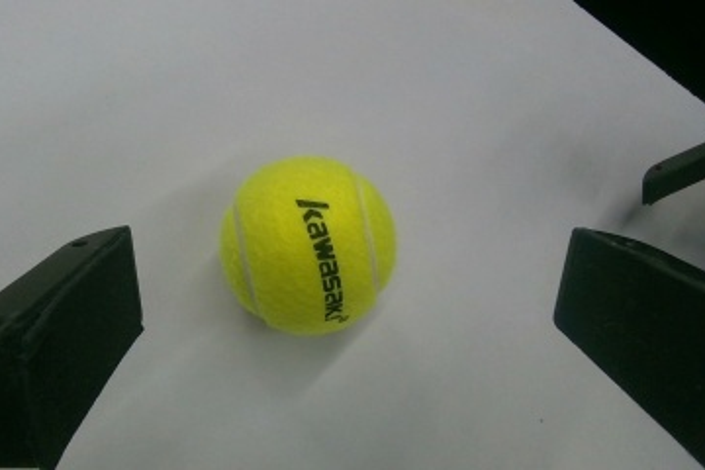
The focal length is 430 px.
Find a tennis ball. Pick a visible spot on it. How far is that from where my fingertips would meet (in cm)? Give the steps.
Where the fingertips would meet: at (339, 242), depth ≈ 11.2 cm
Tennis ball: at (308, 239), depth ≈ 13.1 cm
Ahead = object depth − fingertip depth = 13.1 − 11.2 = 1.9 cm
Right of the fingertips ≈ -0.8 cm
Down from the fingertips ≈ -0.1 cm
Distance = √(ahead² + right² + down²) = √(1.9² + (-0.8)² + (-0.1)²) = 2.1 cm
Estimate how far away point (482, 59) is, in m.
0.305
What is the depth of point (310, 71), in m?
0.253
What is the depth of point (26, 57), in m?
0.204
